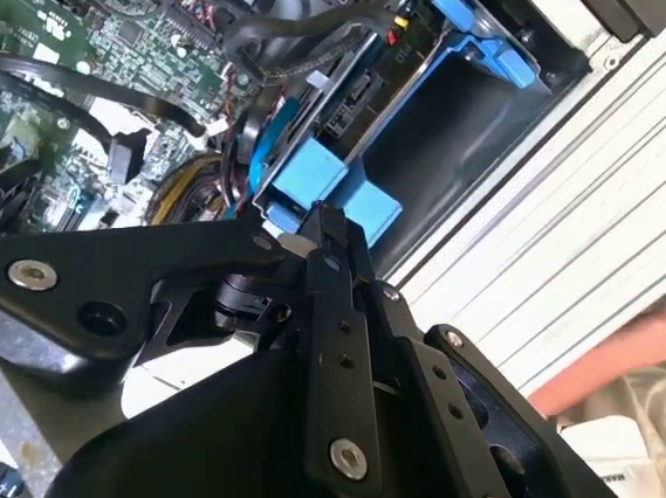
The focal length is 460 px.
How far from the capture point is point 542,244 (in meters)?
0.389

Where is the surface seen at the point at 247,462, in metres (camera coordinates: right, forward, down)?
(-0.012, 0.065, 0.030)

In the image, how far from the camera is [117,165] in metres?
0.146

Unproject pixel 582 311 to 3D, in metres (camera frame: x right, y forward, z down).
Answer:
(0.226, 0.424, 0.057)

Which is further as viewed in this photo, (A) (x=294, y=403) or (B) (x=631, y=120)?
(B) (x=631, y=120)

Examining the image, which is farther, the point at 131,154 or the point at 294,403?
the point at 131,154

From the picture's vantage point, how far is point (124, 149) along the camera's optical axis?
143mm

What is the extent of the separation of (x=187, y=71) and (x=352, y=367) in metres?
0.273

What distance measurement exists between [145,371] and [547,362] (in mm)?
381

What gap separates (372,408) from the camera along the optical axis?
7.5 centimetres

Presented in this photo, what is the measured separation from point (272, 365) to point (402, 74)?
0.435 ft

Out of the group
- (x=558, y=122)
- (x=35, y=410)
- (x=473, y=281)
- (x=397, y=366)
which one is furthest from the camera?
(x=473, y=281)

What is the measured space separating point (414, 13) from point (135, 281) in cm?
14.3

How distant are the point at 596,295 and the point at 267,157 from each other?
1.100 feet

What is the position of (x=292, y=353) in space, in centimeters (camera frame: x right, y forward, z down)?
(-0.8, 9.1, 2.1)

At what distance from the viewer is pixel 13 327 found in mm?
61

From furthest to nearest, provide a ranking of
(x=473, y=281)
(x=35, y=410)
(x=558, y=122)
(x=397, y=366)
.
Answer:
(x=473, y=281) > (x=558, y=122) > (x=397, y=366) > (x=35, y=410)

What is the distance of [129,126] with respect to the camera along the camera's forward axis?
1.000 feet

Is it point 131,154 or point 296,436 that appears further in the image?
point 131,154

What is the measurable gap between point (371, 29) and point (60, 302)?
0.475ft

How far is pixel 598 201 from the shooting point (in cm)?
37.2

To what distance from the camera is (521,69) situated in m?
0.172

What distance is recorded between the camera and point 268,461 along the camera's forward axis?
0.067 metres
